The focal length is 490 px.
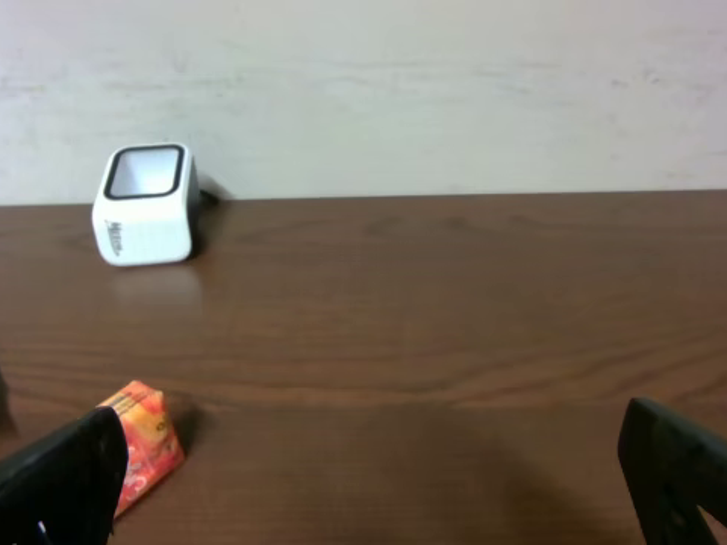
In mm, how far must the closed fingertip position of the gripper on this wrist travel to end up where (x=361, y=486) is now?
191

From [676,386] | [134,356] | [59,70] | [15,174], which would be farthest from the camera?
[15,174]

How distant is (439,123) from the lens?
21.58 inches

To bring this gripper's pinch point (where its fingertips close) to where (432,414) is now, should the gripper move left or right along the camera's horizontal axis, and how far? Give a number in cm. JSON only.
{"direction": "right", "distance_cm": 4.4}

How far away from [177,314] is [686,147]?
1.868 feet

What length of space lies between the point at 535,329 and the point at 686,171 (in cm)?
34.9

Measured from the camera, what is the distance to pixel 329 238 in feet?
1.683

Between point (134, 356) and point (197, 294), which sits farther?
point (197, 294)

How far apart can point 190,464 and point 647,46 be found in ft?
1.863

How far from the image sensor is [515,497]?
25.8 cm

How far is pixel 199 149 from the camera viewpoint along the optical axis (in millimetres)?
573

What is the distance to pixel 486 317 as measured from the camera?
0.393m

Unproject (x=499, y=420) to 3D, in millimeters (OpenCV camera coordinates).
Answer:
(84, 91, 303)

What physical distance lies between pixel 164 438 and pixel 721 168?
63.8 centimetres

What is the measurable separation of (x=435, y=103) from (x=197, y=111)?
26.6cm

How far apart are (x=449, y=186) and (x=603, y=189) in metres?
0.185

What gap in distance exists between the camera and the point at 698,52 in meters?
0.504

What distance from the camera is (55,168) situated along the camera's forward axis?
590mm

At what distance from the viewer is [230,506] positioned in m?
0.260

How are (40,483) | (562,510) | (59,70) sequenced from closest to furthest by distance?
(40,483) < (562,510) < (59,70)

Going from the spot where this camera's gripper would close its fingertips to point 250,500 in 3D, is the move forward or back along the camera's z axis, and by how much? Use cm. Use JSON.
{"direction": "forward", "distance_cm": 16.8}

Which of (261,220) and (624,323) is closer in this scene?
(624,323)

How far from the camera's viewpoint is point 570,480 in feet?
0.873

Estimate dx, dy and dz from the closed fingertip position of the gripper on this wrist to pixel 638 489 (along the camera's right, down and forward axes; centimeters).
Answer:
(5.1, 0.6, -0.5)

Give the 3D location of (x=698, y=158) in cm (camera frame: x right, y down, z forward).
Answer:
(38.5, -13.1, 55.8)

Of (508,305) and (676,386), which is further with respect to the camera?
(508,305)

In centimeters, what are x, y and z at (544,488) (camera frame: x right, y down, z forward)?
(9.7, 11.6, 26.3)
